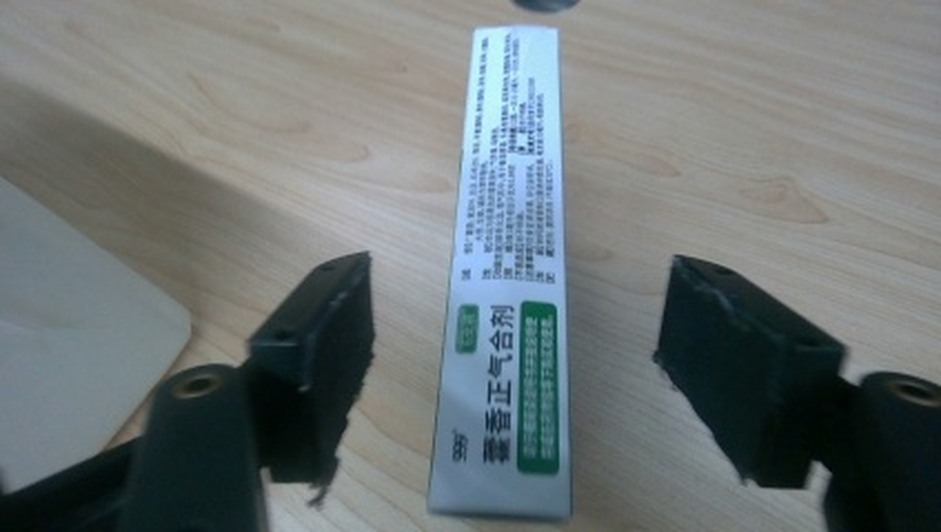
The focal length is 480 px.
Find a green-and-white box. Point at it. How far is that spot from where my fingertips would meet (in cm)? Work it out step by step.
Where the fingertips would meet: pixel (507, 293), depth: about 11.2 cm
Green-and-white box: pixel (500, 462), depth: about 9.4 cm
Forward = object depth - fingertip depth = 9.4 - 11.2 = -1.8 cm
Right of the fingertips: about -0.3 cm
Down from the fingertips: about 3.2 cm
Straight-line distance = sqrt(forward^2 + right^2 + down^2) = sqrt((-1.8)^2 + (-0.3)^2 + 3.2^2) = 3.7 cm
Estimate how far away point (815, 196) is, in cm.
22.4
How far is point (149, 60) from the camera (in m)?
0.30
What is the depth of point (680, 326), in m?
0.09
